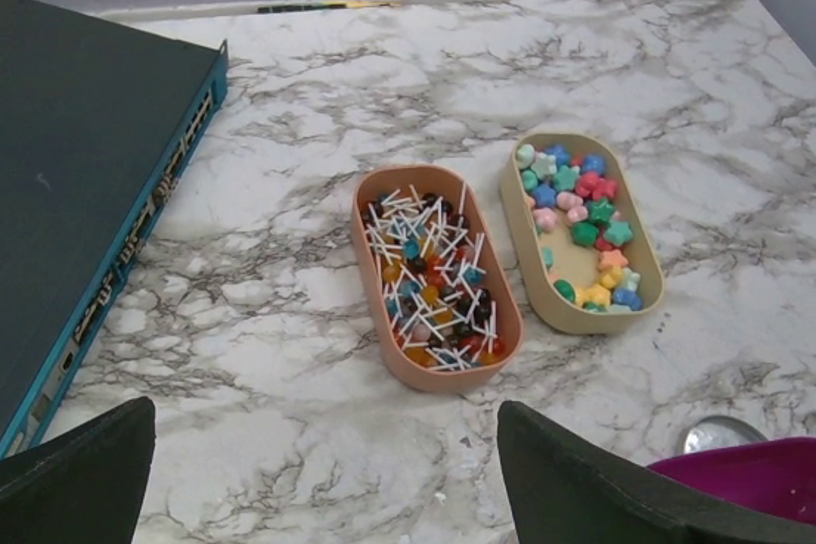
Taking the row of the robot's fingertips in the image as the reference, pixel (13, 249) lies above it.
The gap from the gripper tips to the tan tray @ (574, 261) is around 0.419 meters.
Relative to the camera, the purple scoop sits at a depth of 0.288 meters.
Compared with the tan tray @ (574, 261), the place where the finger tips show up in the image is lower.
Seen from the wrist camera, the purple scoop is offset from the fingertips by 0.218 meters right.
